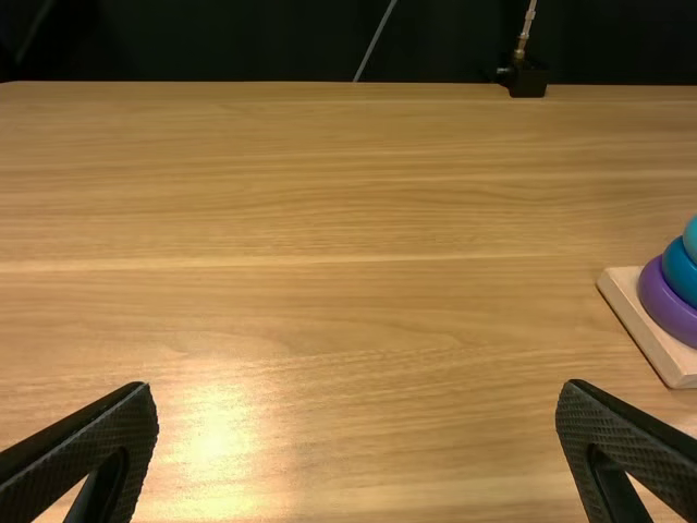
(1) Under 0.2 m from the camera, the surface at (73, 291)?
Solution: no
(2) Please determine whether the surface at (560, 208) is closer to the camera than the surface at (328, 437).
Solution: no
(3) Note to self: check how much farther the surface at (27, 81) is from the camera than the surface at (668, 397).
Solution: 0.305 m
